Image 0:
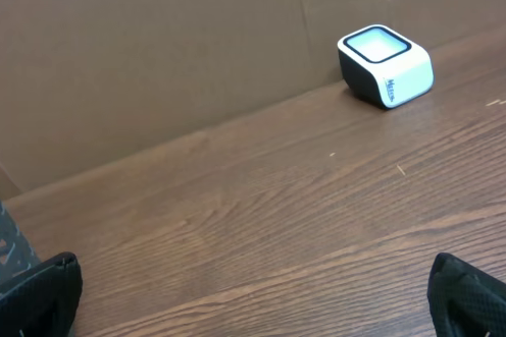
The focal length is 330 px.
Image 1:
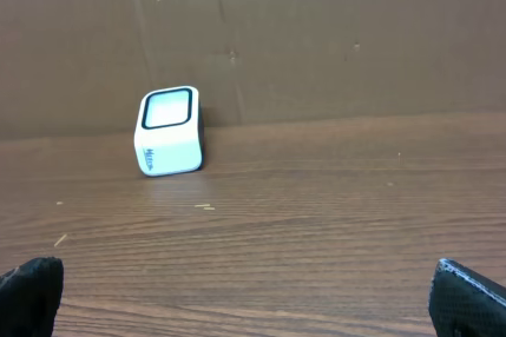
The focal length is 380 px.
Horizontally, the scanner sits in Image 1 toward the left.
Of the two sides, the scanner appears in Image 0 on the right.
